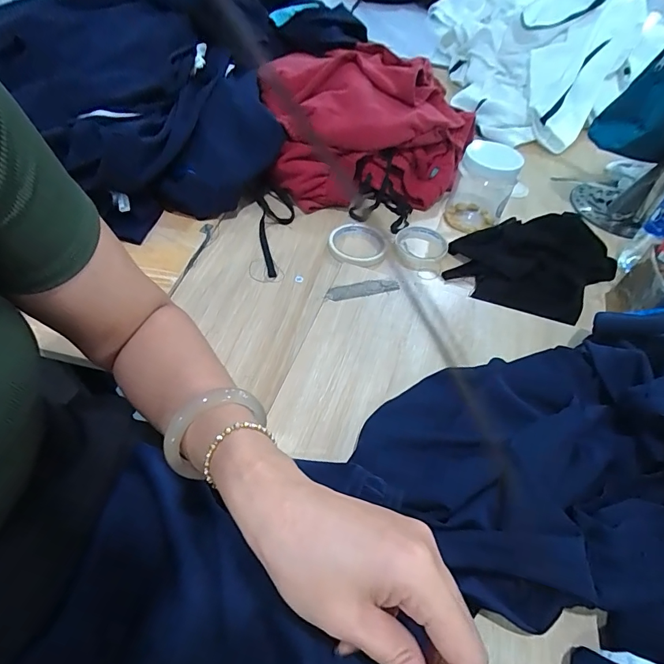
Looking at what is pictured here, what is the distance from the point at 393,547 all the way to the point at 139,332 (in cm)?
24.6

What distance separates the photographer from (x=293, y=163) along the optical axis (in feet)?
2.27

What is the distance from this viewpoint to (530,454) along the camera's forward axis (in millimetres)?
360

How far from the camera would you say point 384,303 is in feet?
1.78

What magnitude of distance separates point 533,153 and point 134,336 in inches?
36.35

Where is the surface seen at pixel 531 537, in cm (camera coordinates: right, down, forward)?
(15.9, 16.4, 33.1)

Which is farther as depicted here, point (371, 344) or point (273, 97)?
point (273, 97)

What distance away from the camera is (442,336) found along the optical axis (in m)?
0.51

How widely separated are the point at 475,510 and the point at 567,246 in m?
0.48

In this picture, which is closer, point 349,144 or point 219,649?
point 219,649

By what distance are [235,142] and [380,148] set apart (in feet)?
0.79

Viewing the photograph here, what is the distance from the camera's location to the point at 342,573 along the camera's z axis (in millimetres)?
187

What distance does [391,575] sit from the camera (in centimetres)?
18.4

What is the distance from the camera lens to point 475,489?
0.35 m

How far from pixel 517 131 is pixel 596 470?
853 millimetres

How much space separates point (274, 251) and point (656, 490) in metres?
0.54

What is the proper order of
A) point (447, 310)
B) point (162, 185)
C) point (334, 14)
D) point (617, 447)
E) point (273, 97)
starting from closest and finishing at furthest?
1. point (617, 447)
2. point (447, 310)
3. point (162, 185)
4. point (273, 97)
5. point (334, 14)

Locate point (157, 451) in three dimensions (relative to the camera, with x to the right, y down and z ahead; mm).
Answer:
(-173, 120, 414)

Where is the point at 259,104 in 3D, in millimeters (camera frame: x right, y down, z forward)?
(-118, -370, 676)

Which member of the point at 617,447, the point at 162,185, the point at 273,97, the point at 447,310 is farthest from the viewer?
the point at 273,97

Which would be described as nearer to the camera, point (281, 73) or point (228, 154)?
point (228, 154)

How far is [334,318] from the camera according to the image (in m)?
0.52

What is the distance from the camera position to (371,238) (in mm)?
688
